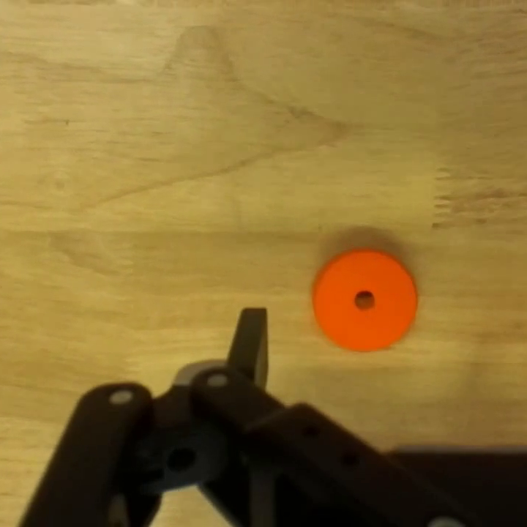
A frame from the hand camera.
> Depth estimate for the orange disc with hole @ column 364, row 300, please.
Approx. 0.192 m.
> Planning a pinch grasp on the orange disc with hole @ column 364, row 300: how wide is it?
Approx. 0.036 m.
